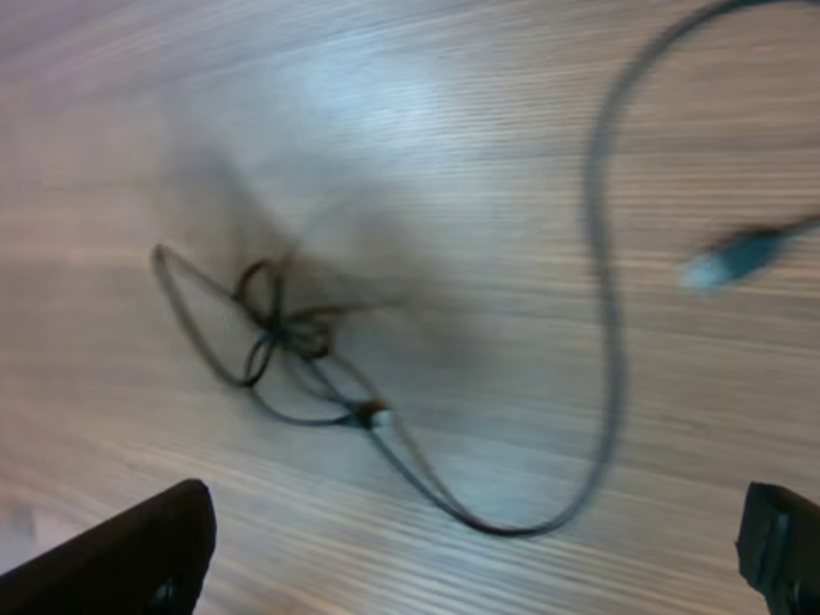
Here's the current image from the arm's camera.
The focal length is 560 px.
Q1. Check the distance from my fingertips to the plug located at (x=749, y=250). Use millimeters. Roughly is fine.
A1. 153 mm

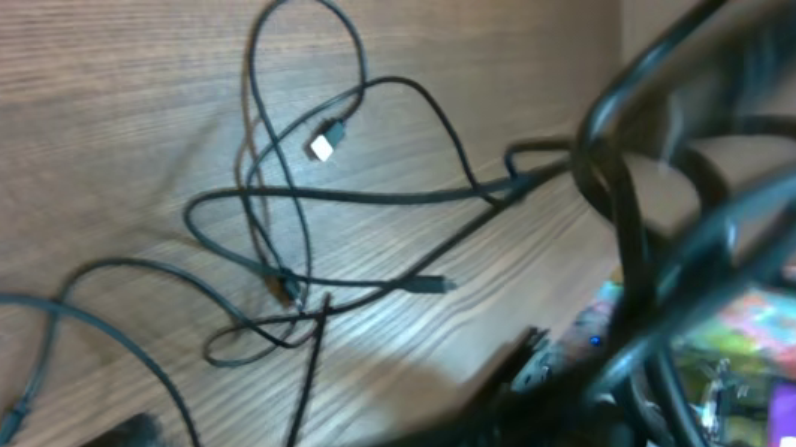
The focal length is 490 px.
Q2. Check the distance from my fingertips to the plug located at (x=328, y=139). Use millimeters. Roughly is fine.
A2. 262 mm

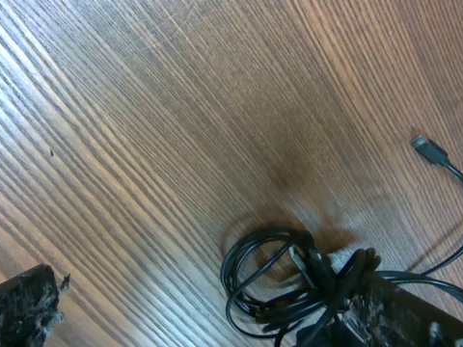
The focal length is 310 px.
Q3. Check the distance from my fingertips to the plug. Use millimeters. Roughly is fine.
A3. 190 mm

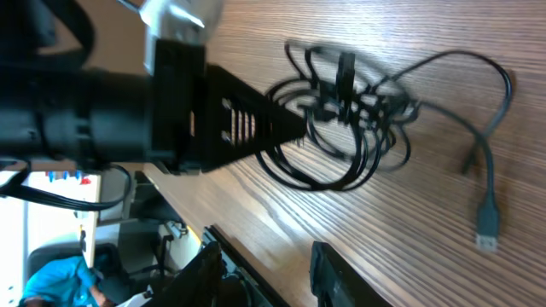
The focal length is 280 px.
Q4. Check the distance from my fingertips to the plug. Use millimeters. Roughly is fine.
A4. 226 mm

